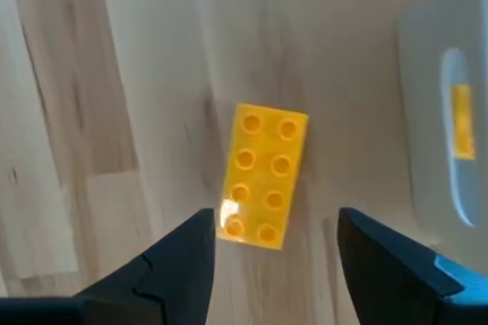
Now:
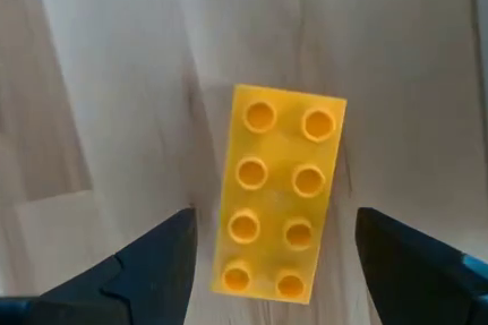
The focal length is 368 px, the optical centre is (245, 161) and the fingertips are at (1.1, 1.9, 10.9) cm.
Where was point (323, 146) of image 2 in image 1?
[291, 144]
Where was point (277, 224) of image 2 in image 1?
[261, 193]
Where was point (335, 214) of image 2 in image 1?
[301, 189]
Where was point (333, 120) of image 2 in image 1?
[298, 128]
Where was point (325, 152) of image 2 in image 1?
[292, 147]
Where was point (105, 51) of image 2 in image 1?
[153, 76]
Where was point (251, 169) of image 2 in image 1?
[245, 156]
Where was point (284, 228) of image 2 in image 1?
[265, 195]
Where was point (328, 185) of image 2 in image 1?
[294, 168]
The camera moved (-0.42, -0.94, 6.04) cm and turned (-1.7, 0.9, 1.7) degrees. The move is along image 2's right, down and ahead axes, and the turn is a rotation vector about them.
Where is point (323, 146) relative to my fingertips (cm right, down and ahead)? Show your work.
In image 1: (291, 144)
Lens distortion: small
With the camera's turn undone = (291, 144) rotated by (1.7, -0.9, -1.7) degrees = (285, 132)
Shift in x = 285 - 323 = -38 px
Pixels from centre = 285 - 245 = 40 px
Depth = (focal length * move right - pixels from centre * move ahead) / shift = (368 * (-0.42) - 40 * 6.04) / (-38) = (-154.56 - 241.6) / (-38) = -396.16 / (-38) = 10.4 cm
Right of the camera = (x - centre x) * depth / focal length = (323 - 245) * 10.4 / 368 = 2.2 cm
Down from the camera = (y - centre y) * depth / focal length = (146 - 161) * 10.4 / 368 = -0.4 cm
Offset = (right, down, depth) - fingertips = (2.2, -0.4, 10.4) - (1.1, 1.9, 10.9) = (1.1, -2.3, -0.5) cm
Is that point where the fingertips would close? no
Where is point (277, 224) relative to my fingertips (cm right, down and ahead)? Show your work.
In image 1: (261, 193)
Lens distortion: small
With the camera's turn undone = (261, 193) rotated by (1.7, -0.9, -1.7) degrees = (256, 182)
Shift in y = 182 - 224 = -42 px
Pixels from centre = 182 - 161 = 21 px
Depth = (focal length * move down - pixels from centre * move ahead) / shift = (368 * (-0.94) - 21 * 6.04) / (-42) = (-345.92 - 126.84) / (-42) = -472.76 / (-42) = 11.3 cm
Right of the camera = (x - centre x) * depth / focal length = (277 - 245) * 11.3 / 368 = 1.0 cm
Down from the camera = (y - centre y) * depth / focal length = (224 - 161) * 11.3 / 368 = 1.9 cm
Offset = (right, down, depth) - fingertips = (1.0, 1.9, 11.3) - (1.1, 1.9, 10.9) = (-0.1, 0.0, 0.4) cm
Is that point where the fingertips would close? yes
